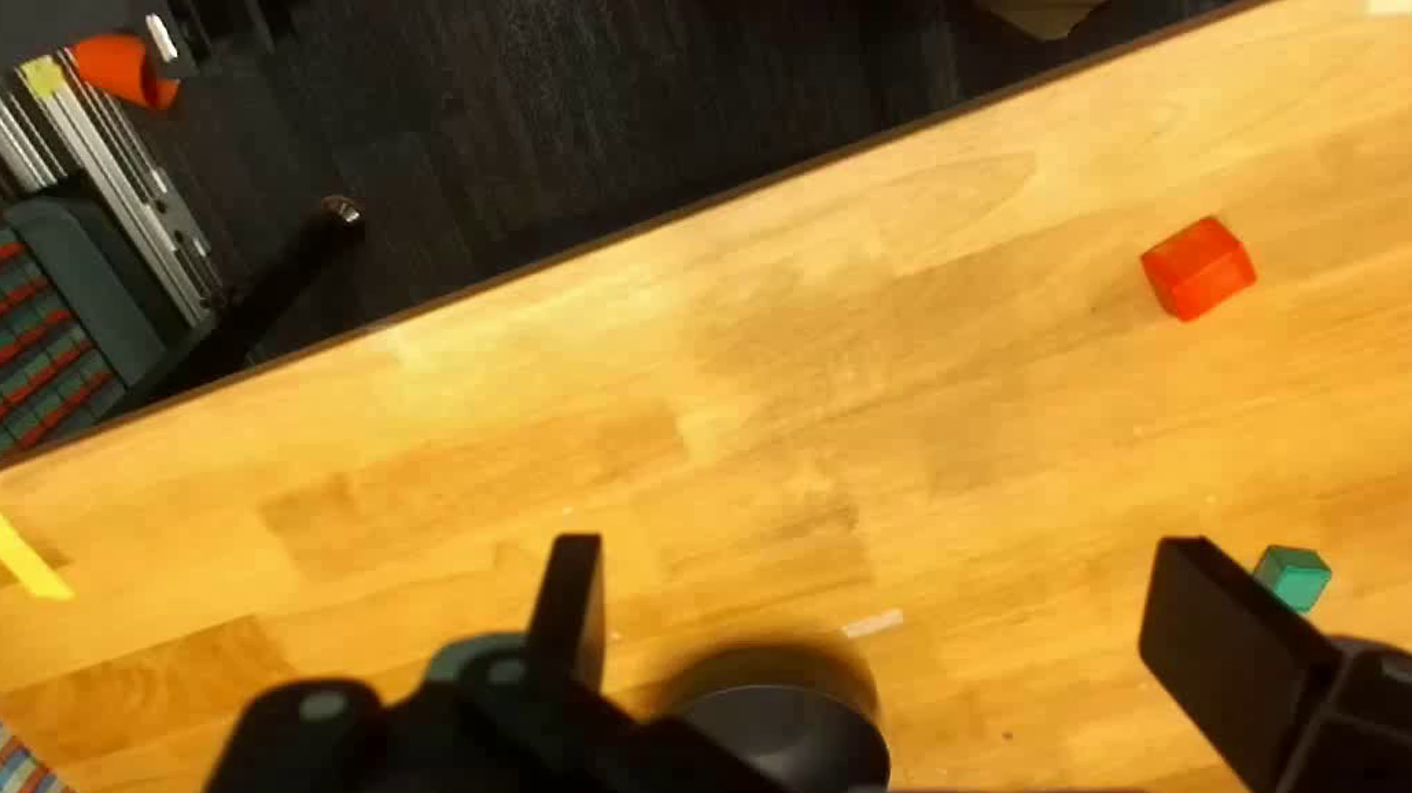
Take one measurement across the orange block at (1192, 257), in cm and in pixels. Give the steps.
Physical size ≈ 4.3 cm
Opposite edges: (1178, 234), (1219, 302)
Size in the image = sqrt((1219 - 1178)^2 + (302 - 234)^2) = 79 px
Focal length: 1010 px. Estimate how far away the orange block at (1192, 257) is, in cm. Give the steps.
Distance from the camera = focal length * physical size / size in the image = 1010 * 4.3 / 79 = 55.0 cm
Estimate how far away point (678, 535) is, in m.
0.648
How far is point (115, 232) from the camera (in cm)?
120.2
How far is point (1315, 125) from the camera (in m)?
0.518
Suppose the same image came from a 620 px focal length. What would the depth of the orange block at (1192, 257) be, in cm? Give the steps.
Distance from the camera = focal length * physical size / size in the image = 620 * 4.3 / 79 = 33.7 cm
